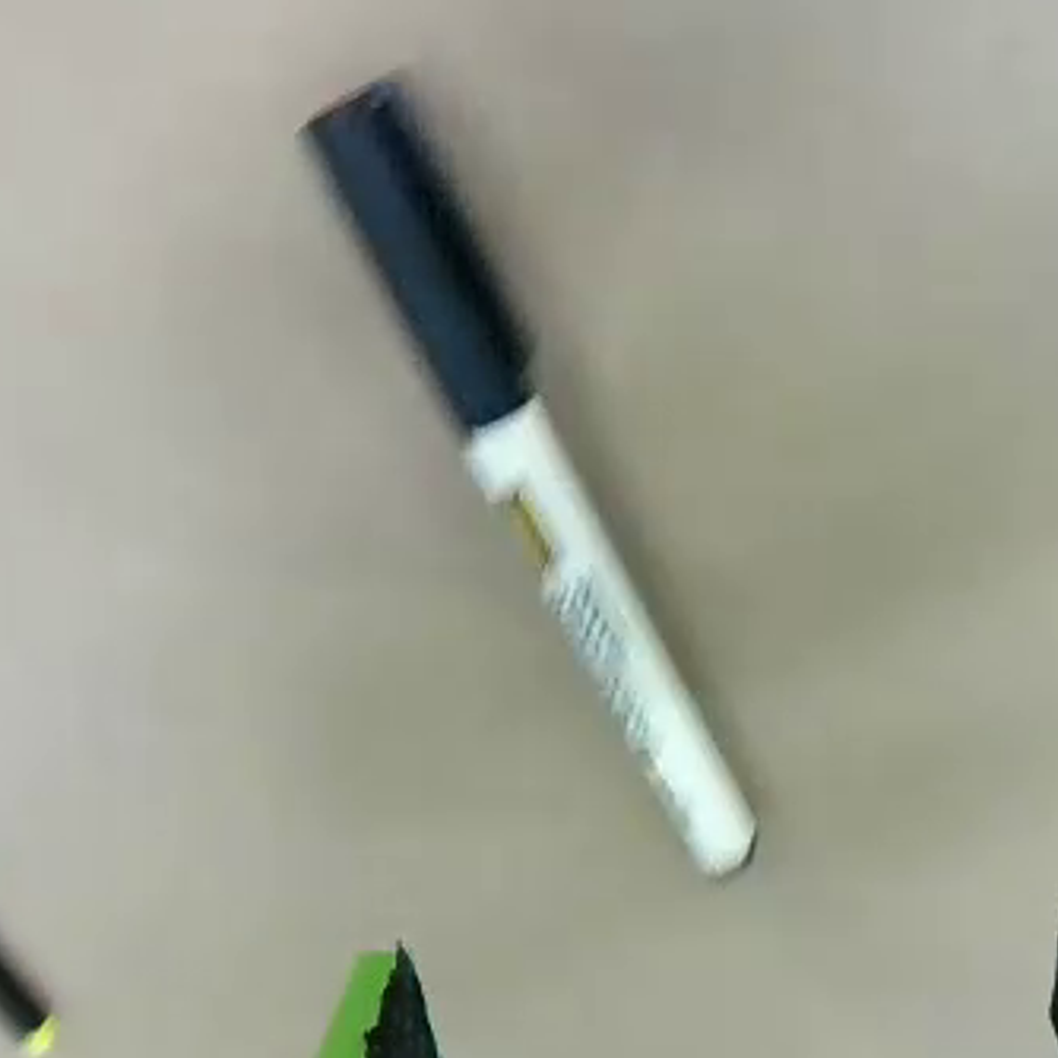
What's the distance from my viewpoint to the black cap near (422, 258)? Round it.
approx. 15 cm
